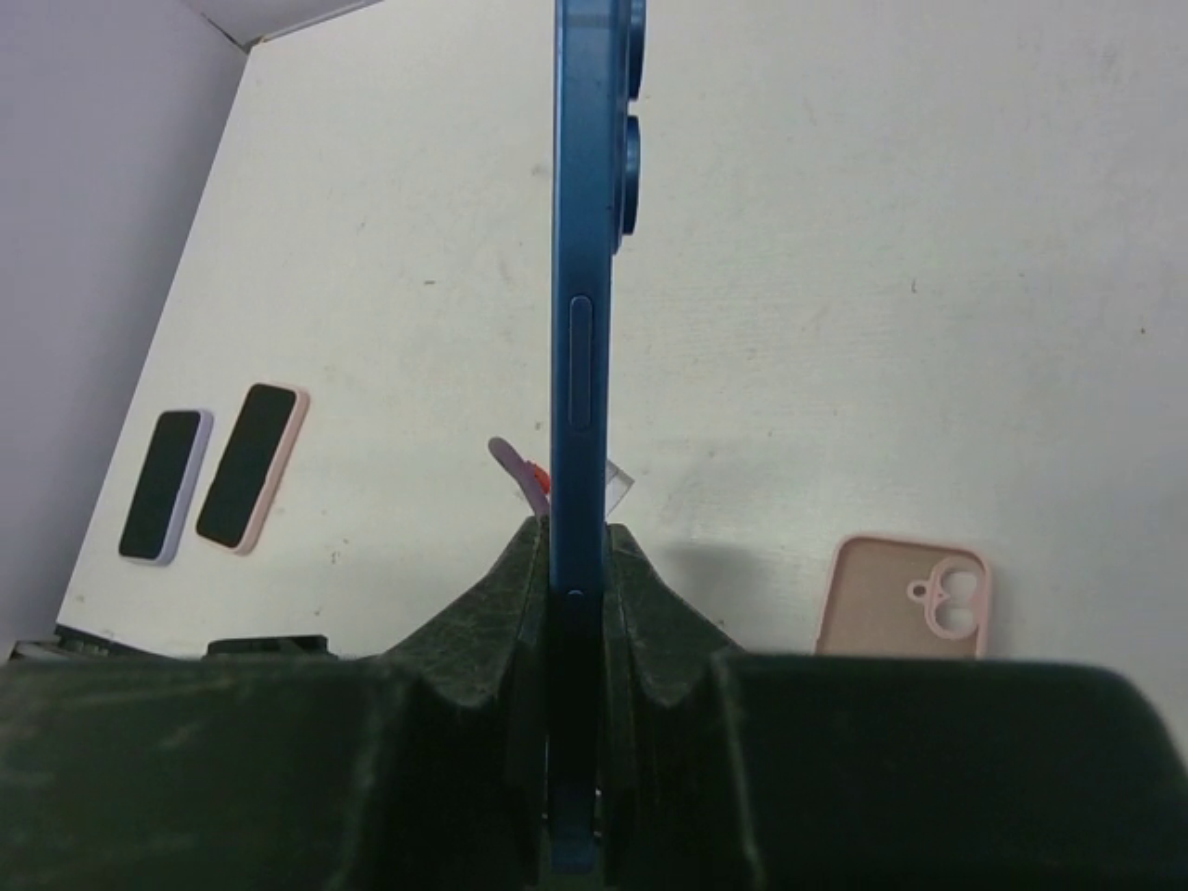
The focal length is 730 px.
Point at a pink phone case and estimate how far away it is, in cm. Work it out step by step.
Pixel: (904, 598)
Edges: (826, 594), (989, 598)
Apparent size = √((989 − 826)² + (598 − 594)²) = 163 px
True size ≈ 7.7 cm
Depth = focal length × true size ÷ apparent size = 730 × 7.7 ÷ 163 = 34.5 cm
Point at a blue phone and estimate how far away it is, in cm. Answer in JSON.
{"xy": [600, 32], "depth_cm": 8.3}
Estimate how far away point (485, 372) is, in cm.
54.9
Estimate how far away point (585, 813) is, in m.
0.106
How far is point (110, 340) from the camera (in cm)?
80.3
